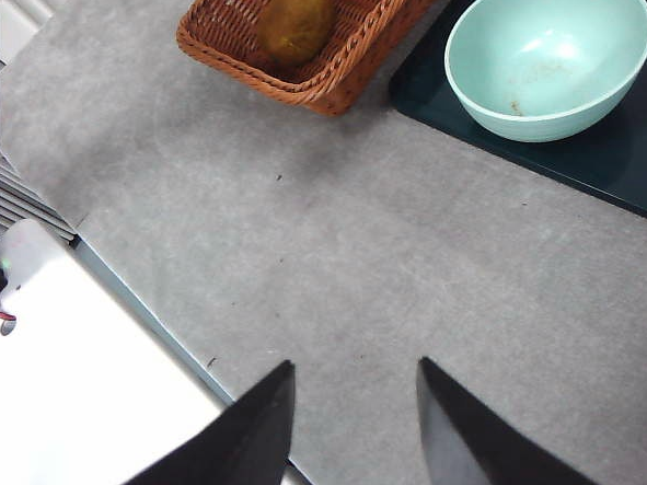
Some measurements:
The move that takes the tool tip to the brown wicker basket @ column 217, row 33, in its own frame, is 12.6 cm left, 9.9 cm up and 39.7 cm forward.
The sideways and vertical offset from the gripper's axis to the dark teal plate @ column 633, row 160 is 17.6 cm right and 1.6 cm up.
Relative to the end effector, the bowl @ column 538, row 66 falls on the right.
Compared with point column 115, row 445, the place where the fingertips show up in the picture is higher.
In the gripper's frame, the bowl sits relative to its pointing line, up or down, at 7.1 cm up.
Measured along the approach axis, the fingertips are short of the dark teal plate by 20.9 cm.
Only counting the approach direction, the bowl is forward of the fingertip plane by 28.2 cm.
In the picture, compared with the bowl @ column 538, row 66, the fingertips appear lower.
